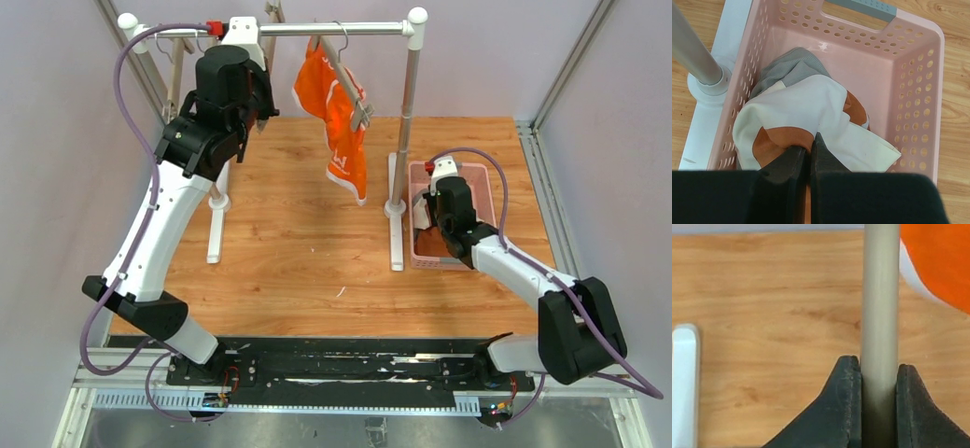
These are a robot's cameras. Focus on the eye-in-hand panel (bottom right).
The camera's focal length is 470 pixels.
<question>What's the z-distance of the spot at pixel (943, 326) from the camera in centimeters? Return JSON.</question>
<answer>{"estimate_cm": 61.5}</answer>
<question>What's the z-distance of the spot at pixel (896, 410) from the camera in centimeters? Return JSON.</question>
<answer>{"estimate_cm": 11.7}</answer>
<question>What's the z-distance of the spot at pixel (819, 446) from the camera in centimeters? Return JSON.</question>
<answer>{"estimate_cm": 8.5}</answer>
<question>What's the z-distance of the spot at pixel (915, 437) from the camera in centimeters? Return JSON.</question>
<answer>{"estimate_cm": 8.6}</answer>
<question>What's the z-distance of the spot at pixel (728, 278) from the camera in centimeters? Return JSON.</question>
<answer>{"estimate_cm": 66.6}</answer>
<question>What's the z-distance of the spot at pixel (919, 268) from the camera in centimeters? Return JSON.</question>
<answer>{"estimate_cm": 33.1}</answer>
